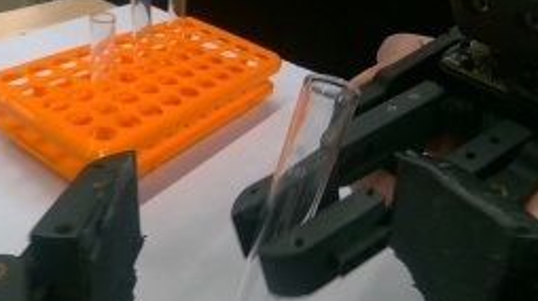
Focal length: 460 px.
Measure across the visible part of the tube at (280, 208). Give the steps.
Physical span ≈ 1.3 cm
Edge pixels: (265, 203), (307, 217)
Apparent span = √((307 - 265)² + (217 - 203)²) = 44 px
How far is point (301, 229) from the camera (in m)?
0.129
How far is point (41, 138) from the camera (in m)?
0.319
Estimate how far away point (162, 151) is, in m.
0.335
